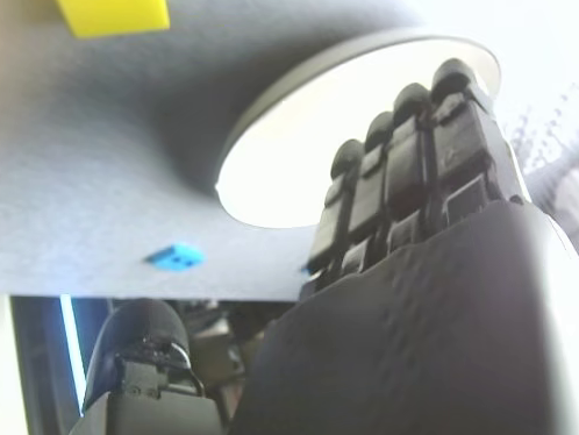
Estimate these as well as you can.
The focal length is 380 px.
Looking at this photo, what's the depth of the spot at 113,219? 264 millimeters.
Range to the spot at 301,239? 433 millimeters.
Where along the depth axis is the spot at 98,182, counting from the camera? 225 millimeters.
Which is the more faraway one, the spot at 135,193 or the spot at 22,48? The spot at 135,193.
